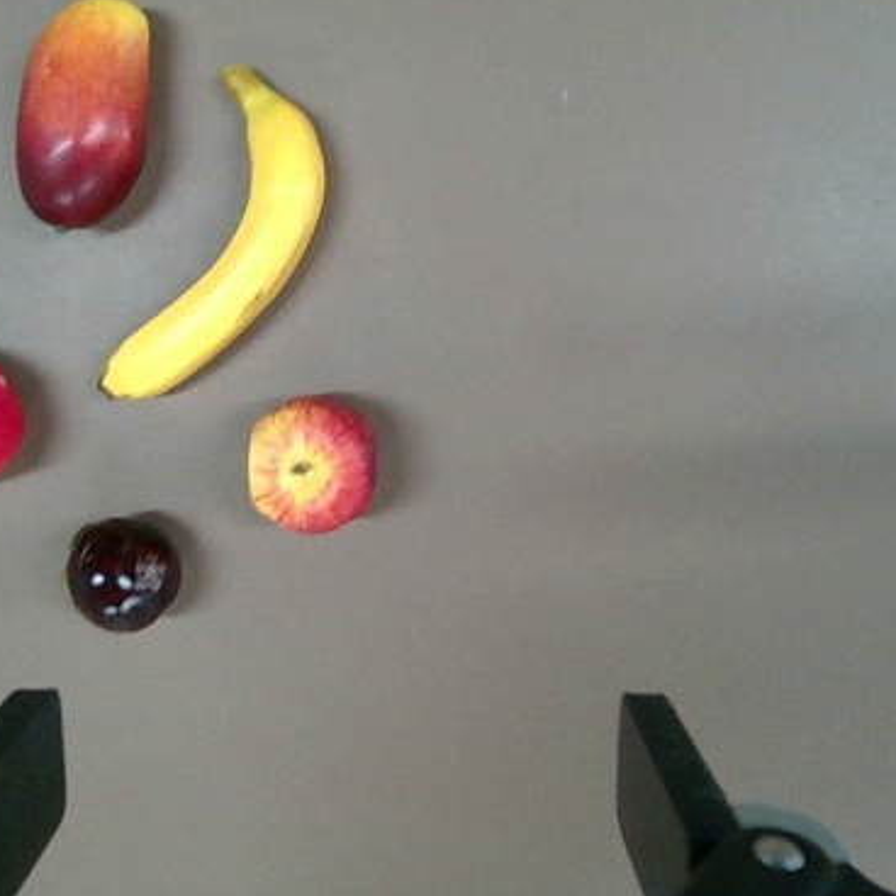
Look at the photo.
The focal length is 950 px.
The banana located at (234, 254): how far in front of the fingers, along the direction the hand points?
334 mm

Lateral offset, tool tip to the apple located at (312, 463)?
left by 33 mm

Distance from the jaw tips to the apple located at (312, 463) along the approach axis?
303 mm

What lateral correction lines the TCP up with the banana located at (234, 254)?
left by 75 mm

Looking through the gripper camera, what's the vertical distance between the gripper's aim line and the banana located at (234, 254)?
up by 101 mm

